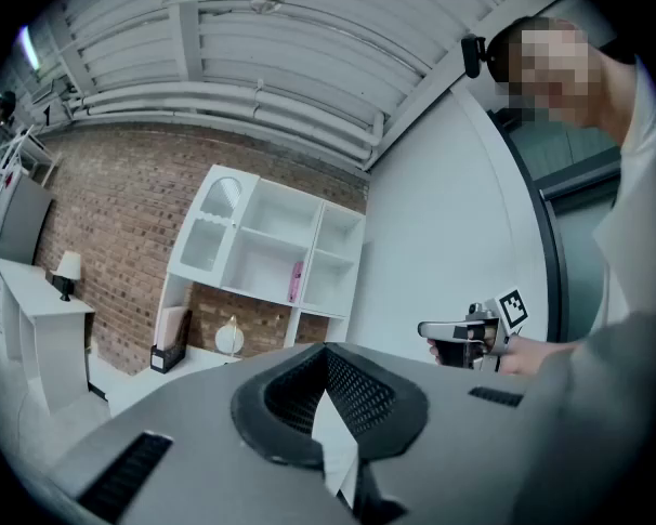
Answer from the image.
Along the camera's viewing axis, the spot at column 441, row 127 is 0.815 metres out.
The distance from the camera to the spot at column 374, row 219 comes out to 1.341 metres.
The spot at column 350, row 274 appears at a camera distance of 1.013 metres.
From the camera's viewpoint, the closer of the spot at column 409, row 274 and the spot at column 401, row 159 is the spot at column 409, row 274.
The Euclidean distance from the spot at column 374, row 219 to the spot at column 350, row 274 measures 0.606 metres.
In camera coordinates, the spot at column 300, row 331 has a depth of 1.103 metres.
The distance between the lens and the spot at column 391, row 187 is 1.220 metres.
